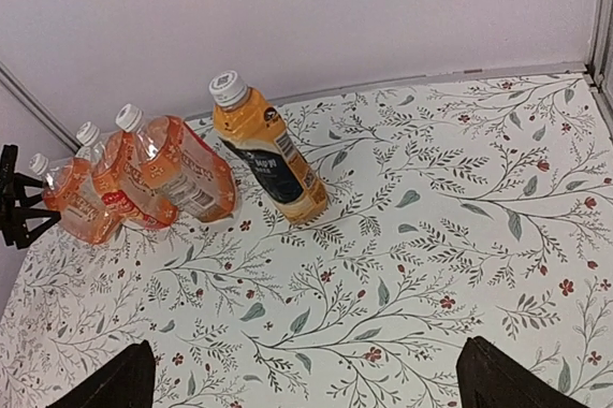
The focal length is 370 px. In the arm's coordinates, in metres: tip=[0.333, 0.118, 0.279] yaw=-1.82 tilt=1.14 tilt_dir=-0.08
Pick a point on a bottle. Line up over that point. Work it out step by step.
Bottle: pixel (252, 129)
Going straight down, the gripper lands at: (410, 399)
Gap right in the picture ≈ -0.083 m
Gap up in the picture ≈ 0.219 m
Picture right, in the arm's axes = (cos(yaw), sin(yaw)) = (cos(-1.82), sin(-1.82)) = (-0.247, -0.969)
Picture up, in the arm's axes = (-sin(yaw), cos(yaw)) = (0.969, -0.247)
Move = gap right · picture right + gap up · picture up = -0.083 · (-0.247, -0.969) + 0.219 · (0.969, -0.247) = (0.233, 0.026) m
New position = tip + move = (0.333, 0.118) + (0.233, 0.026) = (0.566, 0.144) m
Length of the move = √(0.233² + 0.026²) = 0.234 m
Lined up before moving (within 0.02 m)? 0.234 ≥ 0.02, so no
